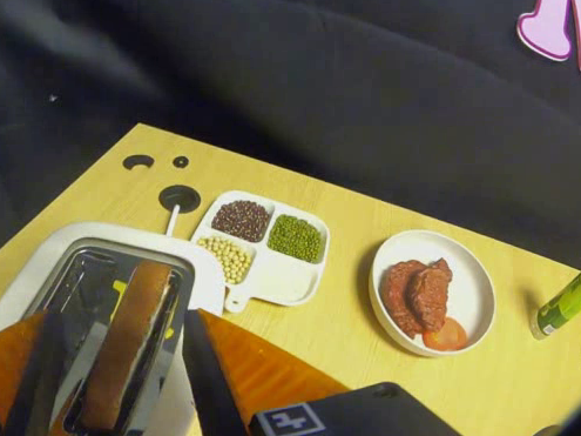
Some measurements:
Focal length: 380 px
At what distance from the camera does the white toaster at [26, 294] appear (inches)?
7.0 in
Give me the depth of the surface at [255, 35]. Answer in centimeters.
49.4 cm
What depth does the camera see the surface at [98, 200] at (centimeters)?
45.1 cm
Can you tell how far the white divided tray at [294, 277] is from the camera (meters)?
0.441 m
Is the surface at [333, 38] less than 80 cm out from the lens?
yes
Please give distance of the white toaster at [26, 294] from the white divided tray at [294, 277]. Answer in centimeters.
30.4 cm
